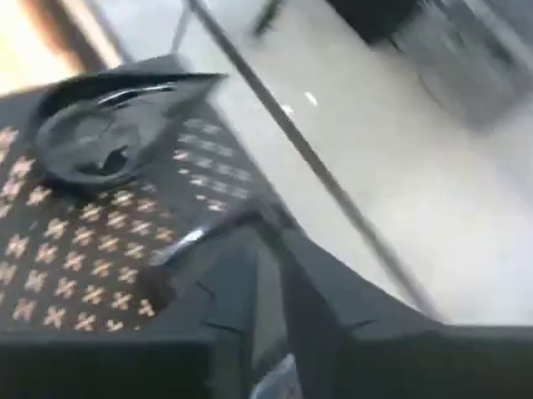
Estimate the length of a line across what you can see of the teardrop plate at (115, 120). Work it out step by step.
Physical size ≈ 4.2 cm
Edge pixels: (121, 74), (140, 166)
Size in the image = √((140 − 121)² + (166 − 74)²) = 94 px
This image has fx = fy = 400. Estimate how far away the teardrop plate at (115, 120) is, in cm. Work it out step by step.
Distance = focal length × physical size ÷ size in the image = 400 × 4.2 ÷ 94 = 17.9 cm
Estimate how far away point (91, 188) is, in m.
0.174
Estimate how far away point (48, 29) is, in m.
0.381
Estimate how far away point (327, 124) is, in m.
1.713
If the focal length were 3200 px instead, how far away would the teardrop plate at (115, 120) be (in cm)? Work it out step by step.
Distance = focal length × physical size ÷ size in the image = 3200 × 4.2 ÷ 94 = 143.0 cm
